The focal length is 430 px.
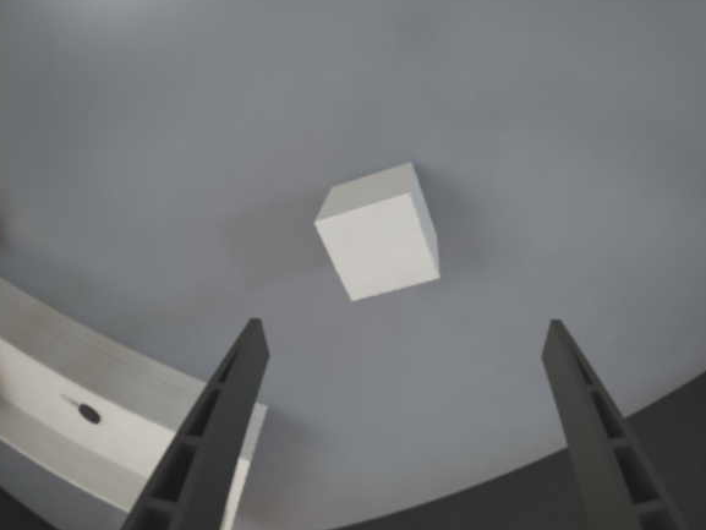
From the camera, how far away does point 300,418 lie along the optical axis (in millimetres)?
279

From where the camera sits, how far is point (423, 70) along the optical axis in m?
0.159

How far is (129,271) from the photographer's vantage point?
0.234 m

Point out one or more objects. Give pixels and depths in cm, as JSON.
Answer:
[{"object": "key", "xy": [83, 410], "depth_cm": 31.8}, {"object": "block", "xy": [379, 233], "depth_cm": 15.8}, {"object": "tray", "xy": [36, 397], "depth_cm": 33.4}]

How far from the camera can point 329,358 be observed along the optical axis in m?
0.245

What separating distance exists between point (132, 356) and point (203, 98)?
182 millimetres

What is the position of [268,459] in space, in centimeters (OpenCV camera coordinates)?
(-7.0, 15.2, 31.4)

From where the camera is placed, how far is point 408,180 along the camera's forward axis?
16.0 cm

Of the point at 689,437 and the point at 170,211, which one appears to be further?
the point at 689,437

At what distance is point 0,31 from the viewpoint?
16.5 centimetres

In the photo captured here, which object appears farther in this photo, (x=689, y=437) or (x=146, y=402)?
(x=689, y=437)

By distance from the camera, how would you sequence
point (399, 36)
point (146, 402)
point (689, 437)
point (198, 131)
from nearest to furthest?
point (399, 36) < point (198, 131) < point (146, 402) < point (689, 437)

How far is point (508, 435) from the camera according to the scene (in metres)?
0.266

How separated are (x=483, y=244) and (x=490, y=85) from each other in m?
0.074

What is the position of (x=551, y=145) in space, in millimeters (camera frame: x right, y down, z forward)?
(84, -52, 166)

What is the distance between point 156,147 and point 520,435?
0.926 feet

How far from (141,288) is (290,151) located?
0.130m

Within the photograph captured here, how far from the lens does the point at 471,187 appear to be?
18.2 centimetres
